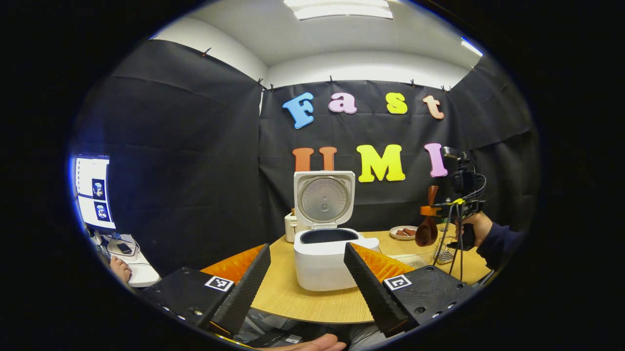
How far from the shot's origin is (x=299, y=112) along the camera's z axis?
3.552 feet

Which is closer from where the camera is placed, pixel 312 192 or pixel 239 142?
pixel 312 192

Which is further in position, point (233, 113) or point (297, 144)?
point (297, 144)

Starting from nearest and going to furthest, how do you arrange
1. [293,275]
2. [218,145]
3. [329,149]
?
[293,275] → [218,145] → [329,149]

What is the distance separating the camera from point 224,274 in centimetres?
7.4

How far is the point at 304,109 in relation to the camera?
107.6 centimetres

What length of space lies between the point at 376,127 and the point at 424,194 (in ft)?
2.04

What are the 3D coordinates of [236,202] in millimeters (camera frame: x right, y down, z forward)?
(-449, 171, 848)

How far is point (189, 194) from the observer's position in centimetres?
58.5

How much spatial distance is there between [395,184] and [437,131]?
592 mm

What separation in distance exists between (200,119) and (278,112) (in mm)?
619

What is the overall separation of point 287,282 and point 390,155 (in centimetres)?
97.5

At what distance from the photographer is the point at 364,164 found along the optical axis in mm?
965

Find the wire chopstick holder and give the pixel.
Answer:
[444, 253]

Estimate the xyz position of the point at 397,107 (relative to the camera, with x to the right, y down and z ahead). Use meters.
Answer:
(0.646, -0.588, 0.925)

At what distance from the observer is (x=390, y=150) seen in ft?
3.06

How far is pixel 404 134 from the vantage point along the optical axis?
0.91 m

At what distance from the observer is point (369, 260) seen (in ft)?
0.33
